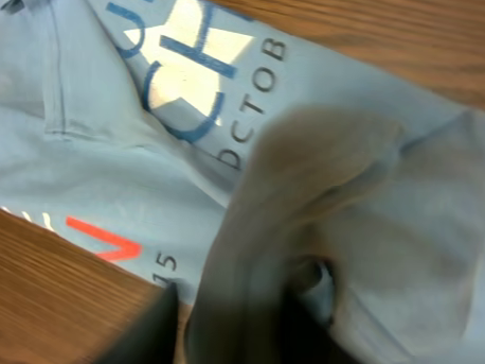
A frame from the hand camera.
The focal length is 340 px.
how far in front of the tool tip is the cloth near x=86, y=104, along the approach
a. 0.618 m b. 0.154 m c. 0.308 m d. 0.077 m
b.
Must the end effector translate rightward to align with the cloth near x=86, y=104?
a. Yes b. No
b.
